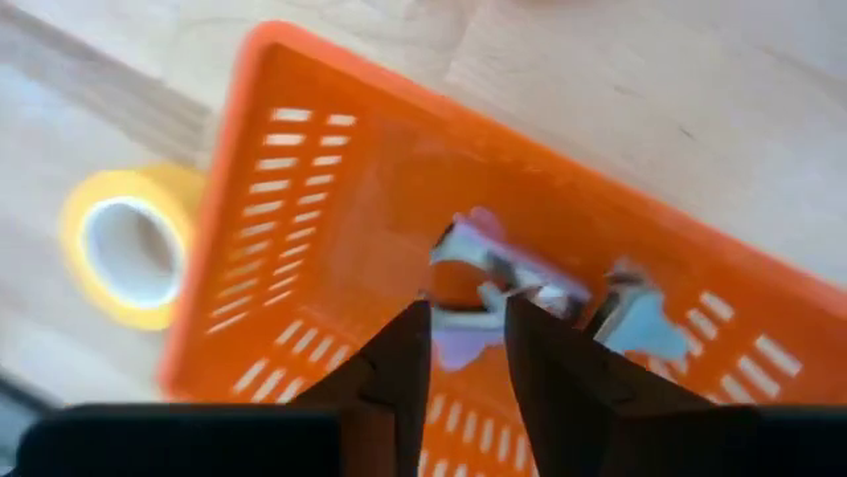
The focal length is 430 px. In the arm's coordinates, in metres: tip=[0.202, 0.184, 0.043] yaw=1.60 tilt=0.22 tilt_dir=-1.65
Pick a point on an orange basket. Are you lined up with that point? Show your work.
Orange basket: pixel (331, 186)
Spot straight below the gripper: (477, 271)
Offset right in the image: about -0.055 m
Offset up in the image: about 0.021 m
Image right, in the arm's axes = (cos(yaw), sin(yaw)) = (cos(1.60), sin(1.60)) = (-0.029, 1.000)
Image up, in the arm's axes = (-sin(yaw), cos(yaw)) = (-1.000, -0.029)
Move = offset right * image right + offset up * image up = -0.055 * (-0.029, 1.000) + 0.021 * (-1.000, -0.029) = (-0.019, -0.056) m
New position = tip + move = (0.202, 0.184) + (-0.019, -0.056) = (0.183, 0.128) m
Length of the move = sqrt((-0.019)^2 + (-0.056)^2) = 0.059 m
Lined up (within 0.02 m)? 0.059 >= 0.02, so no
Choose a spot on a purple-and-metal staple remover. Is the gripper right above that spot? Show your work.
Purple-and-metal staple remover: pixel (465, 319)
Spot straight below the gripper: (477, 271)
Offset right in the image: about -0.003 m
Offset up in the image: about -0.017 m
Image right, in the arm's axes = (cos(yaw), sin(yaw)) = (cos(1.60), sin(1.60)) = (-0.029, 1.000)
Image up, in the arm's axes = (-sin(yaw), cos(yaw)) = (-1.000, -0.029)
Move = offset right * image right + offset up * image up = -0.003 * (-0.029, 1.000) + (-0.017) * (-1.000, -0.029) = (0.017, -0.003) m
New position = tip + move = (0.202, 0.184) + (0.017, -0.003) = (0.219, 0.181) m
Length of the move = sqrt(0.017^2 + (-0.003)^2) = 0.017 m
Lined up (within 0.02 m)? 0.017 < 0.02, so yes
